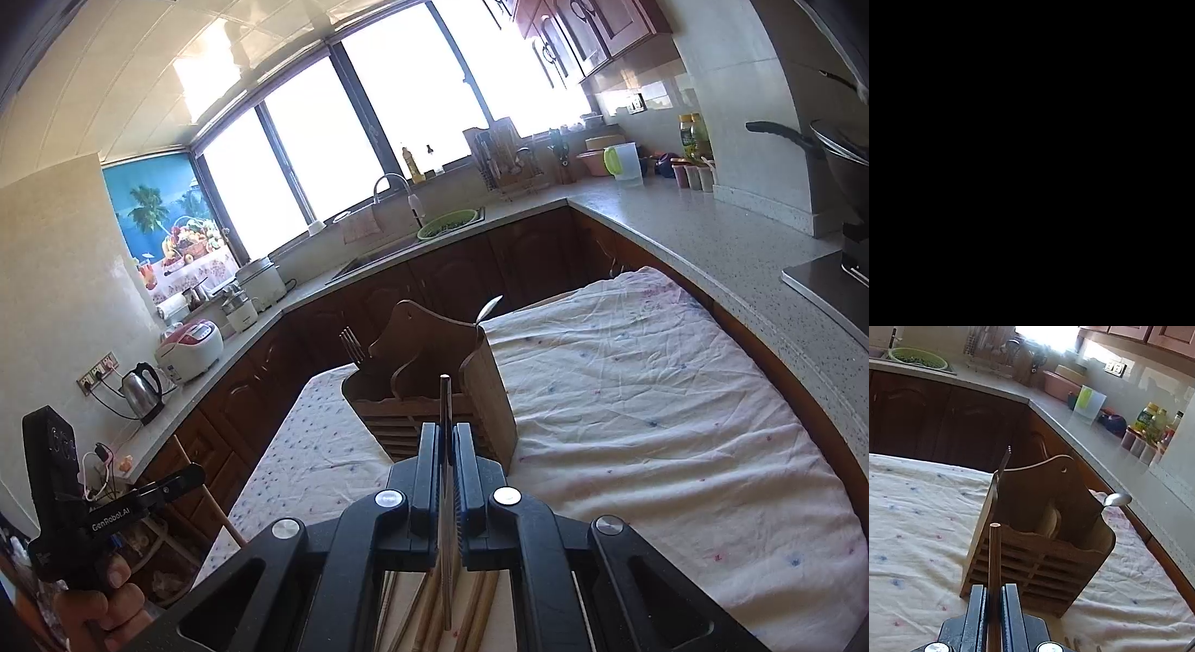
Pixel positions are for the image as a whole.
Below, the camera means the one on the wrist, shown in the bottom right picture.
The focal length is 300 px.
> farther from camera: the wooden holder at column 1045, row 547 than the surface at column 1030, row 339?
No.
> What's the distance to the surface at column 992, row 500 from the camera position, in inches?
11.6 inches.
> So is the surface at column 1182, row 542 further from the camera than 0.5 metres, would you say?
Yes.
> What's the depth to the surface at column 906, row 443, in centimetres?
129.5 centimetres.
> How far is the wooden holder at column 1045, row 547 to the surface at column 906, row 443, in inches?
46.1 inches.
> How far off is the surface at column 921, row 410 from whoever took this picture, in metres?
1.244 metres.
